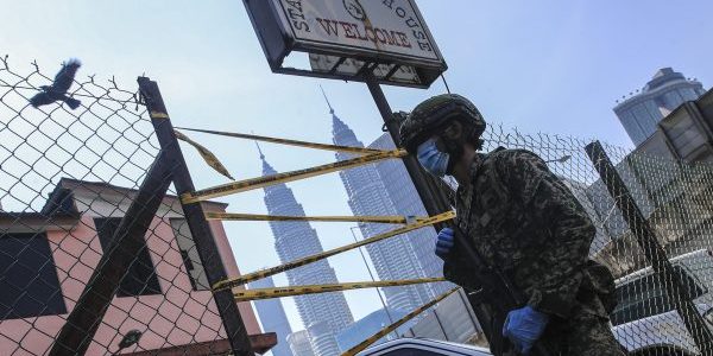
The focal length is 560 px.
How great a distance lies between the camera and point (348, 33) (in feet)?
11.6

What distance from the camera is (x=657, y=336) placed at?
529 cm

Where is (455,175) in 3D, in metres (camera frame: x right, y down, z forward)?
(0.41, -0.01, 2.30)

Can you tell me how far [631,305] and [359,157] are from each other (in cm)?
437

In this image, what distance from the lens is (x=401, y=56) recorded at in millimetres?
3773

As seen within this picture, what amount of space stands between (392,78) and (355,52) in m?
0.71

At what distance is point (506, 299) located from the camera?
204 cm

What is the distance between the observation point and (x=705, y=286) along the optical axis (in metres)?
5.65

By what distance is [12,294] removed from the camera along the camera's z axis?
12.9 metres

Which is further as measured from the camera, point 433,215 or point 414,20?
point 414,20

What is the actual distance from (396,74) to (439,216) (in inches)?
55.3

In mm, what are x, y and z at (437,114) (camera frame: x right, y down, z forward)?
(322, -252, 2227)

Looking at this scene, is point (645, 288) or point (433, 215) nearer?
point (433, 215)

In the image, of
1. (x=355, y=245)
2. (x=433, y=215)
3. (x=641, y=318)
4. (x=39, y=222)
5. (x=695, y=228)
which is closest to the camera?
(x=355, y=245)

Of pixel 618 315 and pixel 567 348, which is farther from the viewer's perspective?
pixel 618 315

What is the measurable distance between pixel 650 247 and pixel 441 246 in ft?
8.91

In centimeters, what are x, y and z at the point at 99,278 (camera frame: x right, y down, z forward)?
(-99, 39, 217)

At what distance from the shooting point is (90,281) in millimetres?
2154

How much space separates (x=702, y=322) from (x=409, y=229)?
2553 mm

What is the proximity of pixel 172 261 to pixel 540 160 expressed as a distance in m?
15.8

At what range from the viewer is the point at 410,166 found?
3.50 m

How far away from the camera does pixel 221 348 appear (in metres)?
14.1

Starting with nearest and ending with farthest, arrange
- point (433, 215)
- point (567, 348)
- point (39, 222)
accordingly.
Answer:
point (567, 348), point (433, 215), point (39, 222)
